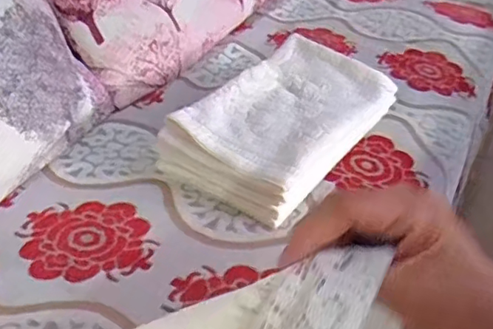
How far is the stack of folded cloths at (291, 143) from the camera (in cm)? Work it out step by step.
Opposite edges: (336, 52), (203, 193)
Physical size ≈ 27.0 cm
Apparent size = √((336 − 203)² + (193 − 52)²) = 194 px
Focal length ≈ 550 px
Distance = focal length × physical size ÷ apparent size = 550 × 27.0 ÷ 194 = 76.5 cm
